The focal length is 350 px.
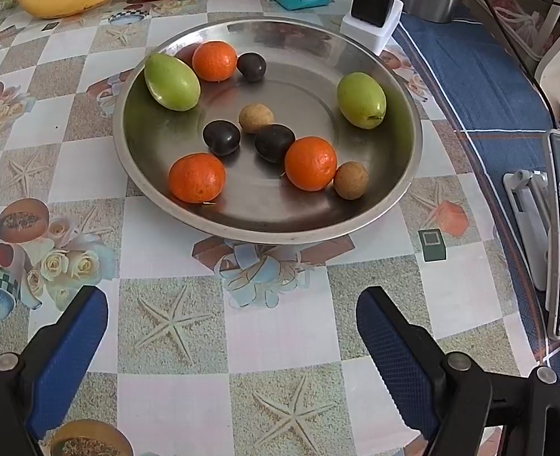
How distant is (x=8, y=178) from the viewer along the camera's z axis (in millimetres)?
227

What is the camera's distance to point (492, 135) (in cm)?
30.1

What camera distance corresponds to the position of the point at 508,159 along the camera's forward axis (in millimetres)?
290

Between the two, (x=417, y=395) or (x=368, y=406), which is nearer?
(x=417, y=395)

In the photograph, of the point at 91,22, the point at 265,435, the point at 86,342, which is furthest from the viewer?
the point at 91,22

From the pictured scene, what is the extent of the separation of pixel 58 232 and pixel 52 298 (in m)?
0.049

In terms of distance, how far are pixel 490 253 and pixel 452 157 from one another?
9.0cm

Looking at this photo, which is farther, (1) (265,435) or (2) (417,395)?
(1) (265,435)

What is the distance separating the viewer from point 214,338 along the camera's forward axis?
0.649ft

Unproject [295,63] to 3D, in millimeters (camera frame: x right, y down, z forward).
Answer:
(18, -157, 308)

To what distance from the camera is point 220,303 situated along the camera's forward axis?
0.681 ft

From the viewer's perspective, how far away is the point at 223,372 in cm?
18.9

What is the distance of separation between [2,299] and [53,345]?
178 mm

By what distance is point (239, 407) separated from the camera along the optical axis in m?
0.180

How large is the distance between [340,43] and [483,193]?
0.189 metres

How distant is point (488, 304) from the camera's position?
22.2cm

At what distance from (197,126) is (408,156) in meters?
0.166

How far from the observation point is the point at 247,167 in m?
0.253

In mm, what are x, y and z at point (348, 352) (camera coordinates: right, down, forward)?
(44, 76, 202)

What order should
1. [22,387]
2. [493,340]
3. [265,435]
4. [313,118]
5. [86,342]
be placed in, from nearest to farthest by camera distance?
[22,387] → [86,342] → [265,435] → [493,340] → [313,118]

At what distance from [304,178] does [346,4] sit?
31.1cm

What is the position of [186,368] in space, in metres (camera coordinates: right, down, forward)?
(-0.052, 0.084, 0.187)

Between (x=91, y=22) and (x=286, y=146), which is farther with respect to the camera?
(x=91, y=22)
